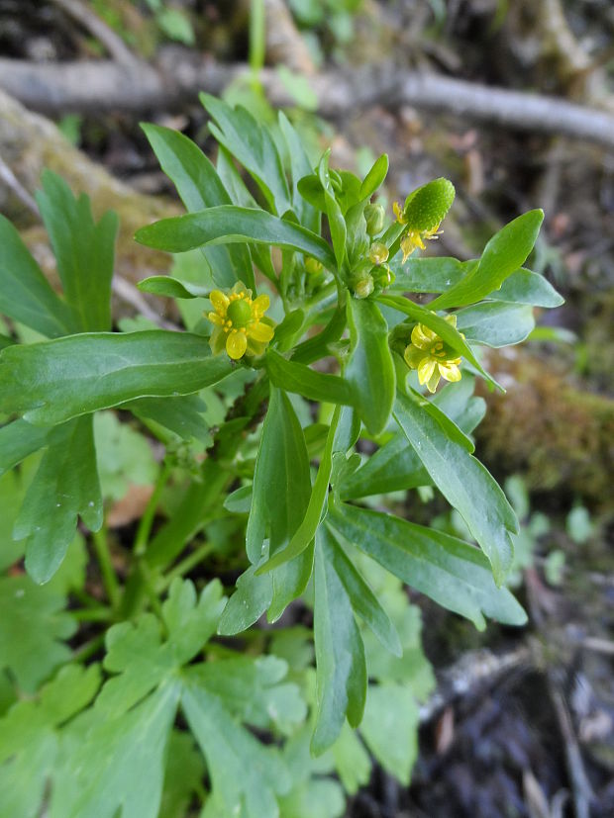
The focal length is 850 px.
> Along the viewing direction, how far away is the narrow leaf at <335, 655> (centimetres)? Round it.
15 cm
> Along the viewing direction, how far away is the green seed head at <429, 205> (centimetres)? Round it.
14 cm
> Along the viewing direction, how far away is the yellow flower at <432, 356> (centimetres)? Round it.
14 cm
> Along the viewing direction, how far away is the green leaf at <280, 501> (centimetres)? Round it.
15 cm
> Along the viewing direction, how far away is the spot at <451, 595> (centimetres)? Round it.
17 cm
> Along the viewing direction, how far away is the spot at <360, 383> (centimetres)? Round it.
13 cm
